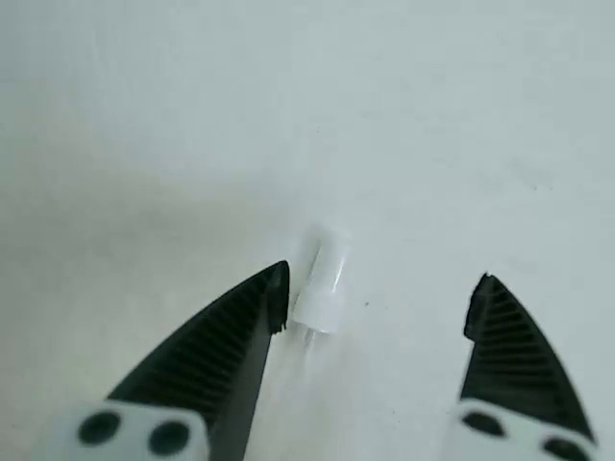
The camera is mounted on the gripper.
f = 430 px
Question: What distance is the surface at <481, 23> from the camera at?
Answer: 22.4 cm

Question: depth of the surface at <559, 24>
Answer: 22.9 cm

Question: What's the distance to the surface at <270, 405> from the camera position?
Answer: 21.3 cm

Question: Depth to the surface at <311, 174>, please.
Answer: 21.5 cm

